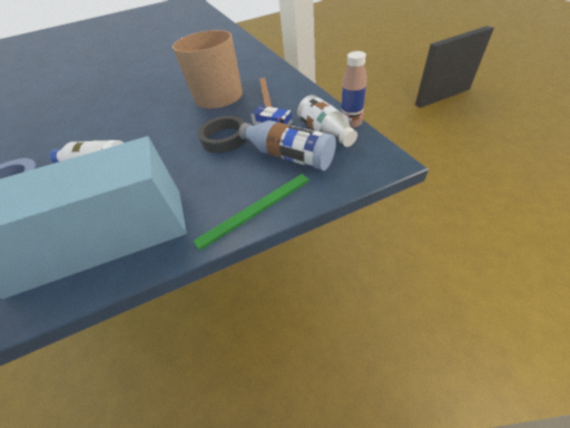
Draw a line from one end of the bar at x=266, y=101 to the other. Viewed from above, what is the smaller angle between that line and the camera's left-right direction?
Roughly 82°.
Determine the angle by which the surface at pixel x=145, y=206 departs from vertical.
Roughly 0°.
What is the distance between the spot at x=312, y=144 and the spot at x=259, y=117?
Roughly 190mm.
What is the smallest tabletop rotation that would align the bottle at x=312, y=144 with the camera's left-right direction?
Roughly 31°.
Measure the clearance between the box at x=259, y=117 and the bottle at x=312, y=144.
Roughly 40mm.
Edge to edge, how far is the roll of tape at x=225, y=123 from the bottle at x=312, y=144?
Roughly 8mm.
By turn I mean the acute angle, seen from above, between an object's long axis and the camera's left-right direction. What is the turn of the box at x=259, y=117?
Roughly 28°.
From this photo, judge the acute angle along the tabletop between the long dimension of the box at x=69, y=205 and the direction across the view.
Roughly 21°.
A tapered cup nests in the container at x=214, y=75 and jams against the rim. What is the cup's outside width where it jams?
Roughly 128mm.
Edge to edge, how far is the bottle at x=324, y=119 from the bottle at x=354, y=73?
Roughly 16mm.
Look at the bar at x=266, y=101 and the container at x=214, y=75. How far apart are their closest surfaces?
Roughly 49mm.
